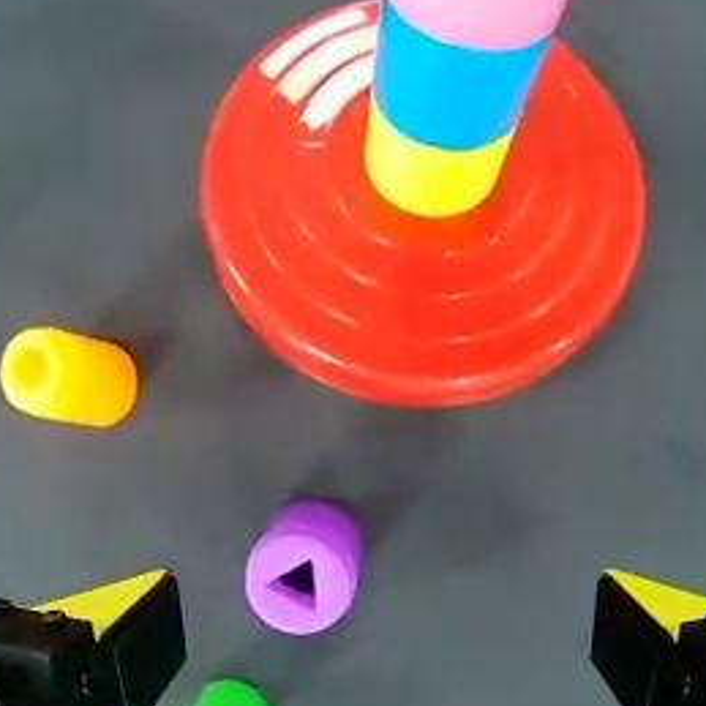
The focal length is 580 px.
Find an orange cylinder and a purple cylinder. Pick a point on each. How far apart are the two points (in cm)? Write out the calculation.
Orange cylinder: pixel (69, 377), depth ≈ 15.7 cm
Purple cylinder: pixel (306, 562), depth ≈ 15.9 cm
Gap across the image ≈ 9.3 cm
Depth gap = 15.9 − 15.7 = 0.2 cm
Distance = √(gap across the image² + depth gap²) = √(9.3² + 0.2²) = 9.3 cm
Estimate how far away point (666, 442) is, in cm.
20.9
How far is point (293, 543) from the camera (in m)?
0.149
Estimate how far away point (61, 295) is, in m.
0.203
